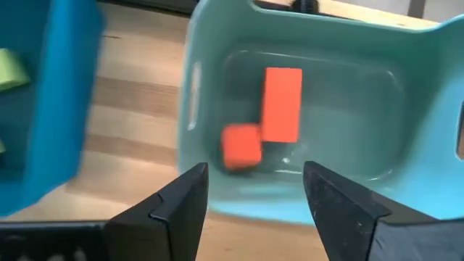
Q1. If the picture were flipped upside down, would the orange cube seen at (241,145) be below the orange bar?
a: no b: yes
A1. a

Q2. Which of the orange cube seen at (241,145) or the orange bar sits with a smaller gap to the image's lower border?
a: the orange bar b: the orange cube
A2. b

